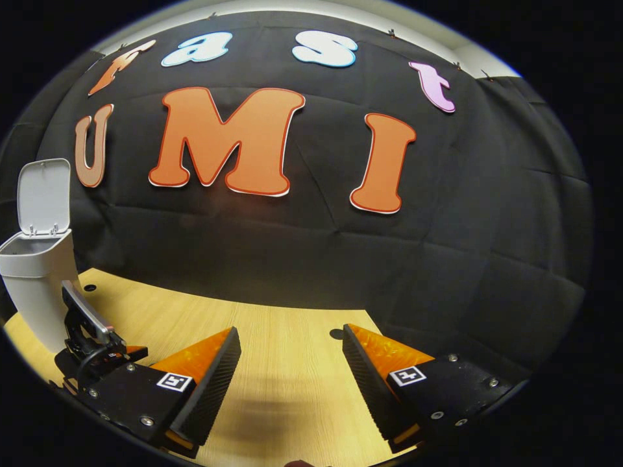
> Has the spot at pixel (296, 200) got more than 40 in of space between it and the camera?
no
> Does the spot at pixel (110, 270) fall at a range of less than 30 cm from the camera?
no
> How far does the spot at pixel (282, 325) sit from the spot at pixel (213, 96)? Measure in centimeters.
Close to 68.6 cm.
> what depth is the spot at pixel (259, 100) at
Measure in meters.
I'd say 0.380 m.
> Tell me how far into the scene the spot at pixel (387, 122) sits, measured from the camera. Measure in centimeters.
Looks like 44.8 cm.
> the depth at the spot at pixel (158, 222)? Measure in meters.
About 0.426 m.
